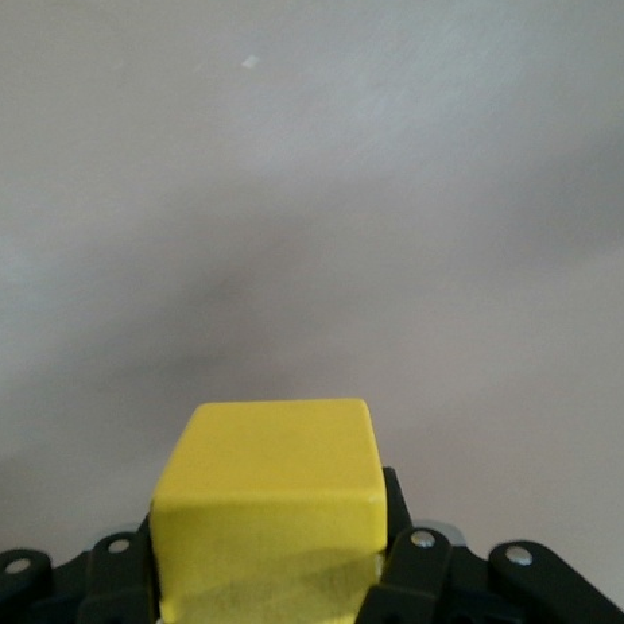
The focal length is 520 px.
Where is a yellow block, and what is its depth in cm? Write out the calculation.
Pixel: (268, 506)
Edges: (151, 511), (386, 511)
Span in the image = 386 - 151 = 235 px
Actual span ≈ 4.8 cm
Depth = focal length · actual span / span in the image = 520 · 4.8 / 235 = 10.6 cm
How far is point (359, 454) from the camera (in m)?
0.119
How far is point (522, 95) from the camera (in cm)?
31.2
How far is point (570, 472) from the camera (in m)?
0.380
